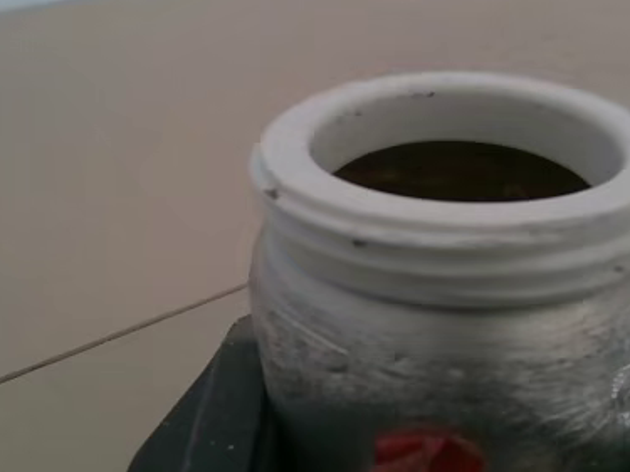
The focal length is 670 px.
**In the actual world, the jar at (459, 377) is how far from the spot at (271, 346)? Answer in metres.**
0.019

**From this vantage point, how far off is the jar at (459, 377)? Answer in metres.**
0.054

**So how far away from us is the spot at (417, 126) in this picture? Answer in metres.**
0.072

